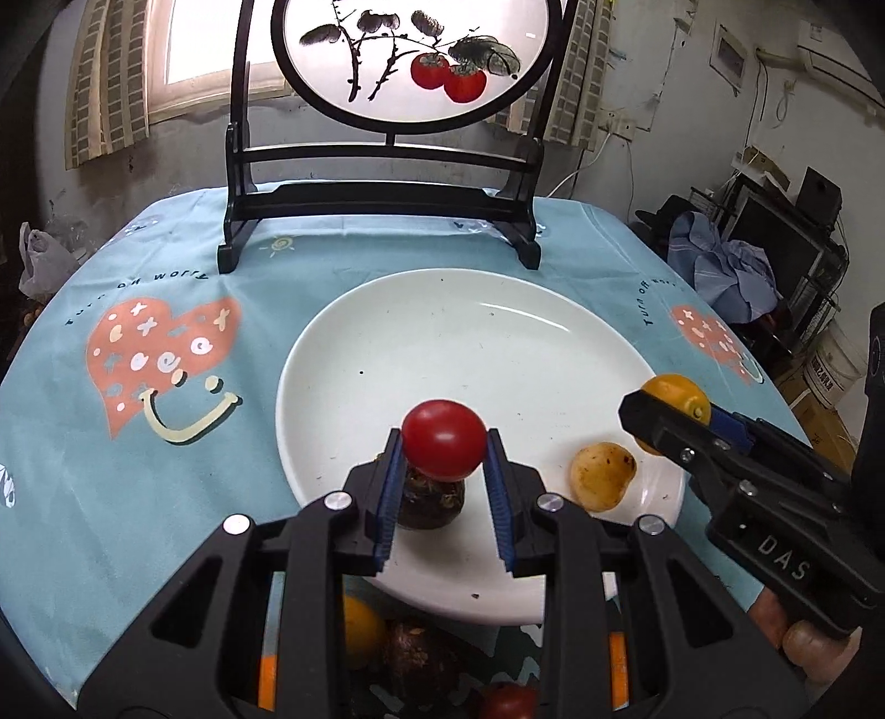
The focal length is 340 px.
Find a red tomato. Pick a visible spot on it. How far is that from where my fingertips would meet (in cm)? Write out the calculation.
Where the fingertips would meet: at (441, 439), depth ~ 13.1 cm
Red tomato: at (443, 435), depth ~ 10.7 cm
Forward = object depth - fingertip depth = 10.7 - 13.1 = -2.4 cm
Right of the fingertips ~ 0.1 cm
Down from the fingertips ~ -0.8 cm
Straight-line distance = sqrt(forward**2 + right**2 + down**2) = sqrt((-2.4)**2 + 0.1**2 + (-0.8)**2) = 2.5 cm
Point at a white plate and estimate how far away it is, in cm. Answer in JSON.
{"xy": [545, 373], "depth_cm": 24.9}
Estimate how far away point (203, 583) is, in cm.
4.6
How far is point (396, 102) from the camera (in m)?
0.285
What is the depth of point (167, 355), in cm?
19.4
